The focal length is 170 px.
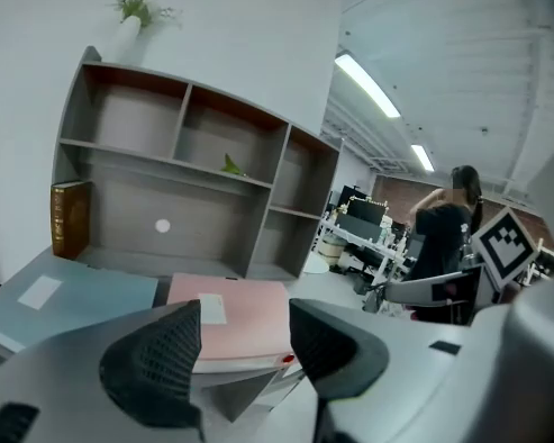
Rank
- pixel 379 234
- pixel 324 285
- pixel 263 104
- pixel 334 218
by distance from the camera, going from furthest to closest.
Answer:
pixel 334 218 > pixel 324 285 > pixel 379 234 > pixel 263 104

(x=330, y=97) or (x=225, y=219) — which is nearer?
(x=225, y=219)

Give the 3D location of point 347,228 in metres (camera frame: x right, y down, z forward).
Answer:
(1.113, 0.117, 2.623)

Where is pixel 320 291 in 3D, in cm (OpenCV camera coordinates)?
(61.5, 95.6, 224.2)

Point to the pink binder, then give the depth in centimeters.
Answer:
(237, 313), 33.1 centimeters

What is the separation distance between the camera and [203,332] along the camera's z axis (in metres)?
0.249

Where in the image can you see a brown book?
(72, 219)

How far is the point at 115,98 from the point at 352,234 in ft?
9.243

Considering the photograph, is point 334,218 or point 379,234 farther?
point 334,218

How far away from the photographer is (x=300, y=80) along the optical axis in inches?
23.42

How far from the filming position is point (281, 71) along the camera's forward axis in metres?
0.543

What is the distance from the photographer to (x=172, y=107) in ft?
1.305

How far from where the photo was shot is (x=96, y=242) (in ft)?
1.230

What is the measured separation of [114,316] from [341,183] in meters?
4.864

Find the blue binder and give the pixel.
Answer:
[57, 304]

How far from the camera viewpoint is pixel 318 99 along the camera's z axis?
66.7cm

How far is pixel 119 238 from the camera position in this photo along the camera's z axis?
0.422m

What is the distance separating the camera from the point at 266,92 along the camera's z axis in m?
0.545

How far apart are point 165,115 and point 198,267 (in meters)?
0.521

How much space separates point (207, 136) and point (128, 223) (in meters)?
0.394
